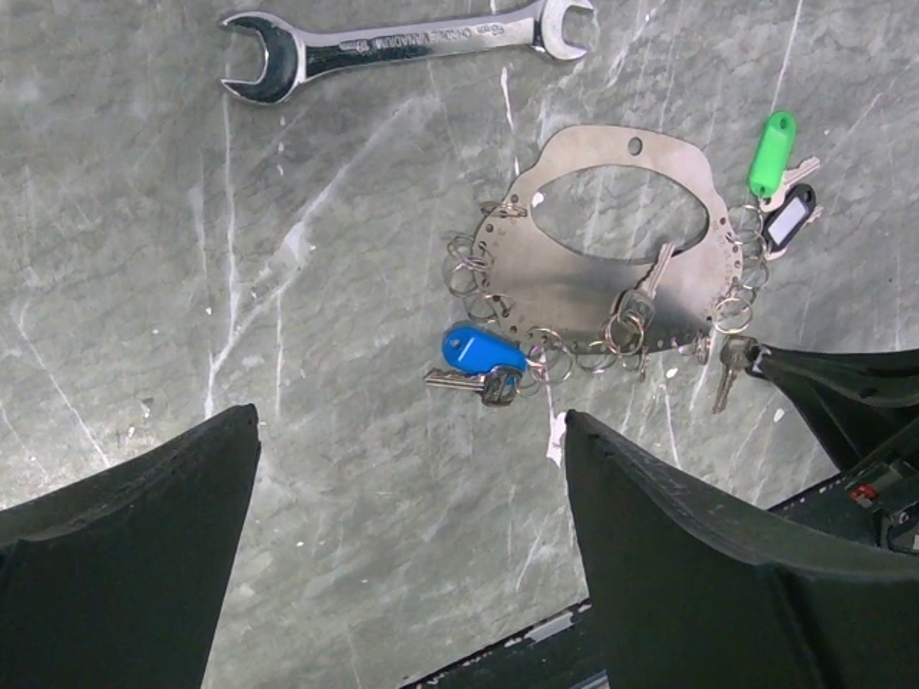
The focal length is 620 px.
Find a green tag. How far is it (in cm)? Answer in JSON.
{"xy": [773, 157], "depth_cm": 35.5}
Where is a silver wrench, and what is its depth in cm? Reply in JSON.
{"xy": [303, 56], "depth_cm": 25.1}
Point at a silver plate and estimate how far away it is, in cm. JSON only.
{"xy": [560, 286], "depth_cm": 32.5}
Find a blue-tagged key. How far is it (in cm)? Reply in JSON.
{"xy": [476, 350], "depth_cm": 31.3}
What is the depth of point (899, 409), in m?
0.294
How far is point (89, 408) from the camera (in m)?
0.258
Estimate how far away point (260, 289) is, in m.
0.271
